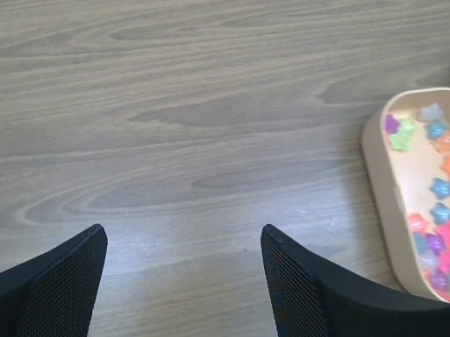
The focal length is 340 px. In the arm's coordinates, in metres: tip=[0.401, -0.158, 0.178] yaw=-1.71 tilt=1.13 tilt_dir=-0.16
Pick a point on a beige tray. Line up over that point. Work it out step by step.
Beige tray: at (413, 172)
Where the gripper would land: (180, 256)
Offset right in the picture ≈ 0.223 m
Offset up in the picture ≈ 0.079 m
Picture right, in the arm's axes = (cos(yaw), sin(yaw)) = (cos(-1.71), sin(-1.71)) = (-0.139, -0.990)
Picture up, in the arm's axes = (-sin(yaw), cos(yaw)) = (0.990, -0.139)
Move = offset right * picture right + offset up * picture up = 0.223 * (-0.139, -0.990) + 0.079 * (0.990, -0.139) = (0.047, -0.232) m
Target = tip + move = (0.401, -0.158) + (0.047, -0.232) = (0.448, -0.390) m
Distance to move = sqrt(0.047^2 + (-0.232)^2) = 0.237 m
Lined up before the move (within 0.02 m)? 0.237 >= 0.02, so no
